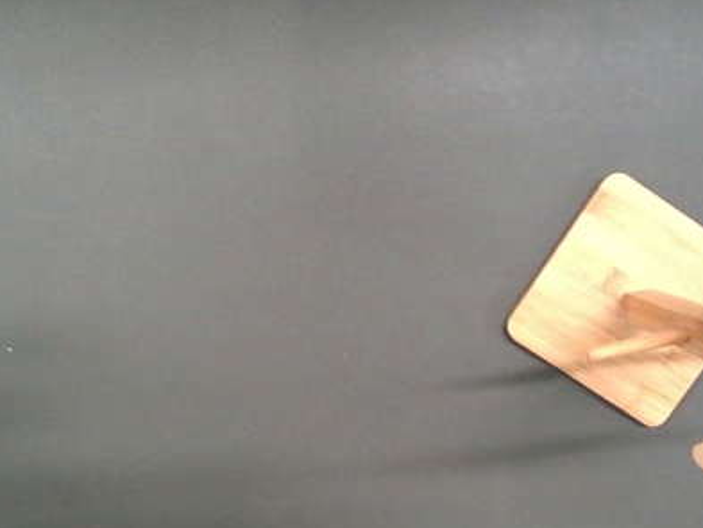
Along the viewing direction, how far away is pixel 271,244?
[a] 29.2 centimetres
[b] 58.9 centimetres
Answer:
[b] 58.9 centimetres
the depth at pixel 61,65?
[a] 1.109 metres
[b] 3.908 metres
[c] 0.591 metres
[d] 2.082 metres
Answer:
[c] 0.591 metres
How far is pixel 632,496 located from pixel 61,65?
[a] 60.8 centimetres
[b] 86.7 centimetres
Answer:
[a] 60.8 centimetres
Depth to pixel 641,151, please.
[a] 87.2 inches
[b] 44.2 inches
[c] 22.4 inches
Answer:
[c] 22.4 inches
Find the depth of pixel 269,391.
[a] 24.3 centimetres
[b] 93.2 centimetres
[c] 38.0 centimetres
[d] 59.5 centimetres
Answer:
[d] 59.5 centimetres
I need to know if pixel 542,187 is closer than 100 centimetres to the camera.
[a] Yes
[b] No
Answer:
[a] Yes
